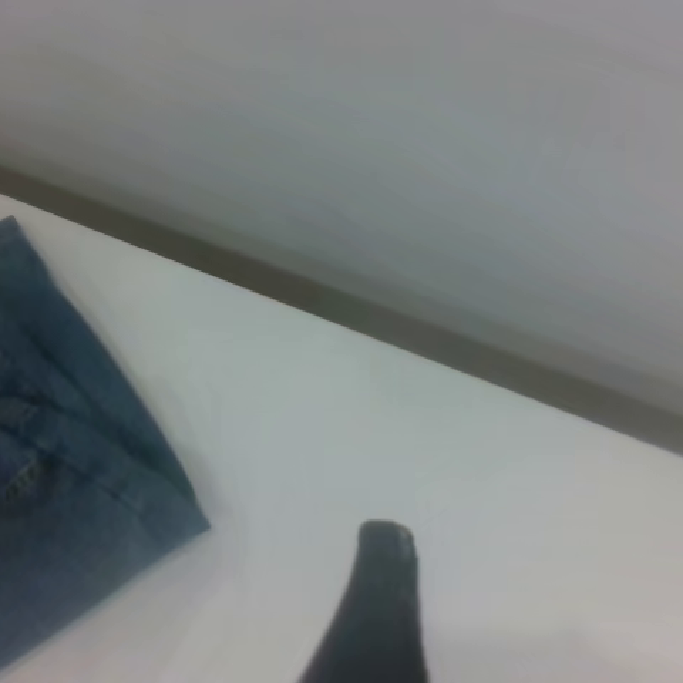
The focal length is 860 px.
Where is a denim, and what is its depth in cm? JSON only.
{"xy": [78, 497], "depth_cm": 54.0}
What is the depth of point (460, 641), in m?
0.52
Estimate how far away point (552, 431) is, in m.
0.58
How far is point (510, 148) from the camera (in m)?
0.48
